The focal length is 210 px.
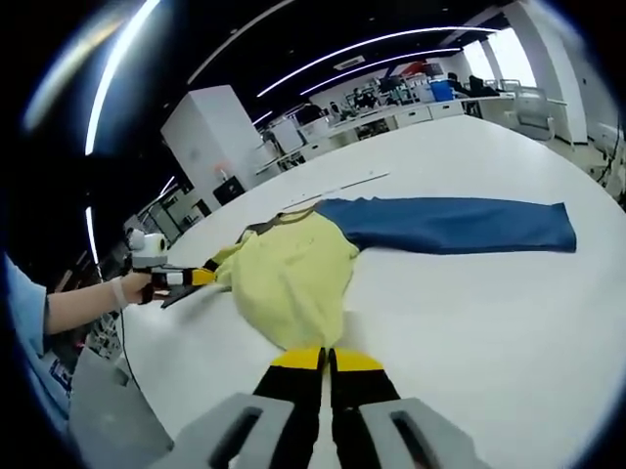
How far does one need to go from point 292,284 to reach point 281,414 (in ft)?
0.510

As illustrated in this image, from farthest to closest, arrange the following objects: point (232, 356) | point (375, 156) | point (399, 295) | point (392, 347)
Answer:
point (375, 156) > point (232, 356) > point (399, 295) > point (392, 347)

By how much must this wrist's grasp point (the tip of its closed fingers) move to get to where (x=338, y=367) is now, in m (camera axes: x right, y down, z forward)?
(-0.004, -0.001, -0.043)

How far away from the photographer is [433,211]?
9.58 inches

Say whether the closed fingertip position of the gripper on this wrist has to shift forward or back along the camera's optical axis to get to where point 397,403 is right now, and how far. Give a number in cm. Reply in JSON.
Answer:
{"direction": "back", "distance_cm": 7.3}

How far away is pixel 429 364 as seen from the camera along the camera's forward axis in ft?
0.384

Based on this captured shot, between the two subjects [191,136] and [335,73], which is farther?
[335,73]

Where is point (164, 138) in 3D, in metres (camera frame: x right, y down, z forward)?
(-2.652, -1.872, 2.305)

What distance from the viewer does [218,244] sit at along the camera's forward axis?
60.8cm

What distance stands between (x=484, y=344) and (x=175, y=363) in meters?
0.401

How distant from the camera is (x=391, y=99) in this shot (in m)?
4.164

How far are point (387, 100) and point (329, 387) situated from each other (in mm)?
6072

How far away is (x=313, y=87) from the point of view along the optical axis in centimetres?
487.8

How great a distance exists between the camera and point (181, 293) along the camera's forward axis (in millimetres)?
454

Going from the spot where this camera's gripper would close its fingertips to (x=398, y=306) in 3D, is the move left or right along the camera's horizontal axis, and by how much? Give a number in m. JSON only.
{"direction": "right", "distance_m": 0.056}

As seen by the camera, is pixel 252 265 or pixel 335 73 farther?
pixel 335 73

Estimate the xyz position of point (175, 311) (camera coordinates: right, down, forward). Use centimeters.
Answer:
(-35.4, 14.7, 38.7)

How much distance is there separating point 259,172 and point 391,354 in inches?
113.24

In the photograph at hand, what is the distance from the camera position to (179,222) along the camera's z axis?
15.918 feet

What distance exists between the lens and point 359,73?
444.4 centimetres

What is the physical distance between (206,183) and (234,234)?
279.4cm

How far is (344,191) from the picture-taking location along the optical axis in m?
0.452

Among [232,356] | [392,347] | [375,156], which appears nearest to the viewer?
[392,347]

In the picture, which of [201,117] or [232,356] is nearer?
[232,356]

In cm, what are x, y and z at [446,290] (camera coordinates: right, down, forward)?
(10.8, 3.6, 15.7)

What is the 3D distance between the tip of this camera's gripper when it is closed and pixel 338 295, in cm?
8.0

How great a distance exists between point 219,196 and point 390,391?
3.047m
